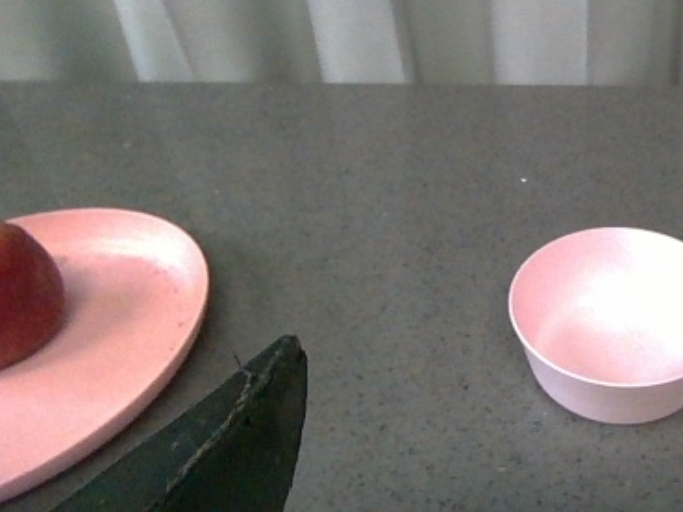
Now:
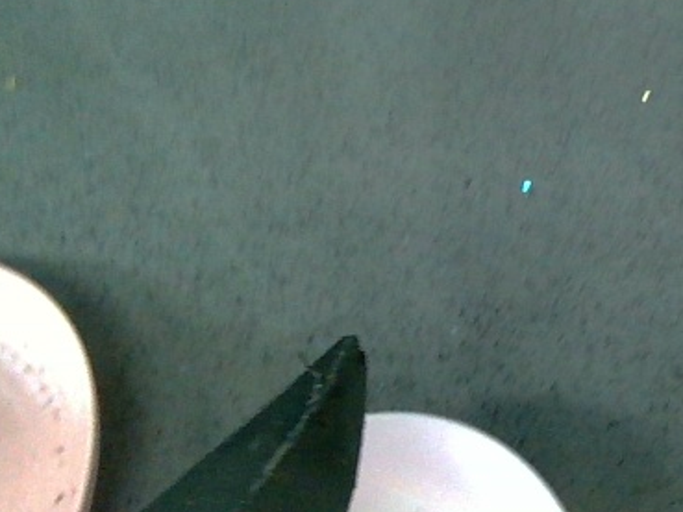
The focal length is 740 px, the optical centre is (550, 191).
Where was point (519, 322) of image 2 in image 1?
[454, 246]
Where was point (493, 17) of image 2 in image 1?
[447, 103]
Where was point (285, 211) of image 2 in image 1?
[310, 201]
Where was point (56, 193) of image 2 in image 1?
[162, 197]
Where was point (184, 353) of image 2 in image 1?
[249, 266]
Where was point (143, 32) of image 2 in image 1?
[213, 116]
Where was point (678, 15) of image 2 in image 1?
[570, 98]
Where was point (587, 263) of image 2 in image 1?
[498, 218]
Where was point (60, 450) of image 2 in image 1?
[179, 303]
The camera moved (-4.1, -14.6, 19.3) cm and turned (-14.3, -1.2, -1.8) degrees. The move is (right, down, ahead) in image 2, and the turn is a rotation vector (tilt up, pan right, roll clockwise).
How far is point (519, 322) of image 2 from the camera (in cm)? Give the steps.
Same point in image 1: (454, 246)
Lens distortion: small
Corrected for the turn = (454, 246) rotated by (14.3, 1.2, 1.8) degrees = (470, 57)
Shift in y = 57 − 322 = -265 px
Pixels from centre = 57 − 191 = -134 px
Depth = (focal length × move down − pixels from centre × move ahead) ÷ shift = (740 × (-14.6) − (-134) × 19.3) ÷ (-265) = (-10804 − (-2586.2)) ÷ (-265) = -8217.8 ÷ (-265) = 31.0 cm
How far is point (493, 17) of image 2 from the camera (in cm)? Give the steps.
Same point in image 1: (447, 103)
Lens distortion: small
Corrected for the turn = (447, 103) rotated by (14.3, 1.2, 1.8) degrees = (463, -97)
Shift in y = -97 − 17 = -114 px
Pixels from centre = -97 − 191 = -288 px
Depth = (focal length × move down − pixels from centre × move ahead) ÷ shift = (740 × (-14.6) − (-288) × 19.3) ÷ (-114) = (-10804 − (-5558.4)) ÷ (-114) = -5245.6 ÷ (-114) = 46.0 cm
